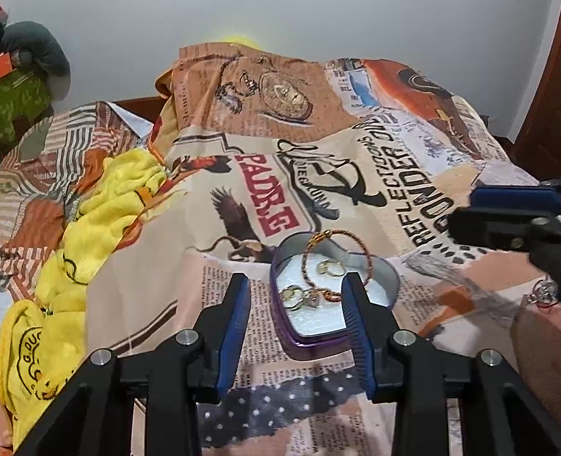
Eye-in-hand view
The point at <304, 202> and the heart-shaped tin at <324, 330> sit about 155 millimetres from each other.
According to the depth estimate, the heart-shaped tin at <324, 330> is 189 millimetres from the camera.
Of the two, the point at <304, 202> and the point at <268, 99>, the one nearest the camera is the point at <304, 202>.
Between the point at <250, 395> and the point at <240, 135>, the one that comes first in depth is the point at <250, 395>.
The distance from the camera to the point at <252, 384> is 181 millimetres.
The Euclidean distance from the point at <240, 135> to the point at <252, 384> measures 418 millimetres.
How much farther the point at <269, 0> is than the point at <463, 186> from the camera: 758 millimetres.
